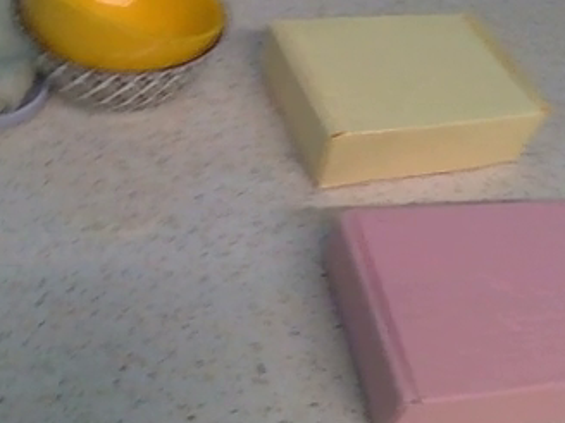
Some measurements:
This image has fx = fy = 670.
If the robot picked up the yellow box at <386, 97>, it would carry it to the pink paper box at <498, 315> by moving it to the right in the frame.
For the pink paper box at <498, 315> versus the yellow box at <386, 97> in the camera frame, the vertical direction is down.
